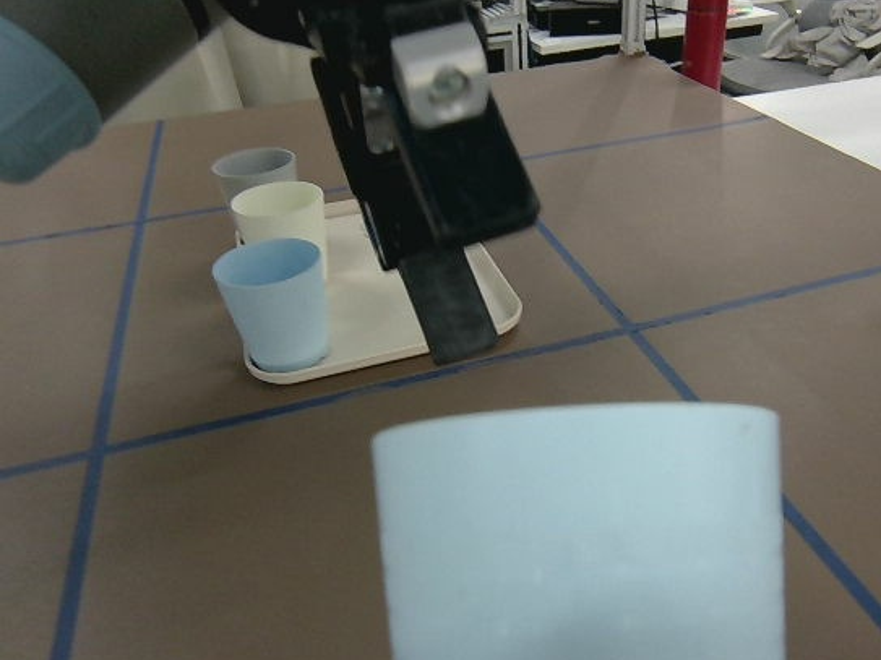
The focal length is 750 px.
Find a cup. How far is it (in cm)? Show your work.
Location: (268, 279)
Endpoints: (262, 242), (283, 372)
Span in pixels = √((283 - 262)² + (372 - 242)²) = 132 px
Real span ≈ 10.0 cm
Depth = focal length · real span / span in pixels = 750 · 10.0 / 132 = 56.8 cm
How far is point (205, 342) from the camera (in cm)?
61.5
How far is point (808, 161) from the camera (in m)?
0.88
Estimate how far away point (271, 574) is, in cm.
41.6
